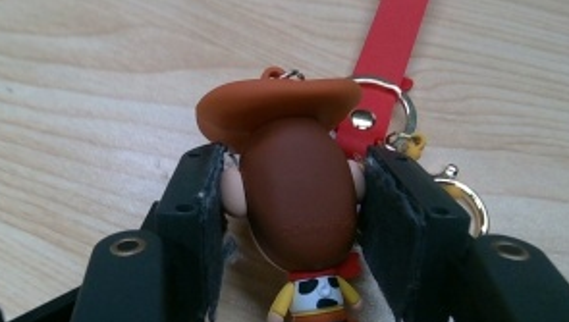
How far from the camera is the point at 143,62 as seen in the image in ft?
0.479

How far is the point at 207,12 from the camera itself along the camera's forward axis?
16.1 centimetres

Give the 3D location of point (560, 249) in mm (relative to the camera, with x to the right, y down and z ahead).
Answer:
(76, 25, 120)

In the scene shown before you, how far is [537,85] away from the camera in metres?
0.151

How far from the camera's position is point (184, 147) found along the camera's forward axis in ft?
0.422

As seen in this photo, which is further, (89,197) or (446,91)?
(446,91)

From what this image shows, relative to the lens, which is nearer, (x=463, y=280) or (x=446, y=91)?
(x=463, y=280)

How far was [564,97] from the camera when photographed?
0.149 meters

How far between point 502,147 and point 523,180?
0.012 m

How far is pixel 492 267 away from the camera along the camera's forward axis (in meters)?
0.066

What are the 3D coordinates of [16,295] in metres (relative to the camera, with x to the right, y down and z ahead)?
(-0.069, 0.035, 0.103)

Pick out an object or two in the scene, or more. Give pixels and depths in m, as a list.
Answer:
- red strap (396, 16): 0.151 m
- small cowboy figure keychain (296, 205): 0.083 m

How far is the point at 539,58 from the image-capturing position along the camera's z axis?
0.158 m

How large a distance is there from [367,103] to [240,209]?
64 millimetres

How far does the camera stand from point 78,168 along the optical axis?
122 mm

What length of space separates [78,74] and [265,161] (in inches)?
3.62

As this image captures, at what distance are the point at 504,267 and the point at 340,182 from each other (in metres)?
0.033
